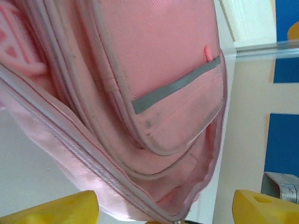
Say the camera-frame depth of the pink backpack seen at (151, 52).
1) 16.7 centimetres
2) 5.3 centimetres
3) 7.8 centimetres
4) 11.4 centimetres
1

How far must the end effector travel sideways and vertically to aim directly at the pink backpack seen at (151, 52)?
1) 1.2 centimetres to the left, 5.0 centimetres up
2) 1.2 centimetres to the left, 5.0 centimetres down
1

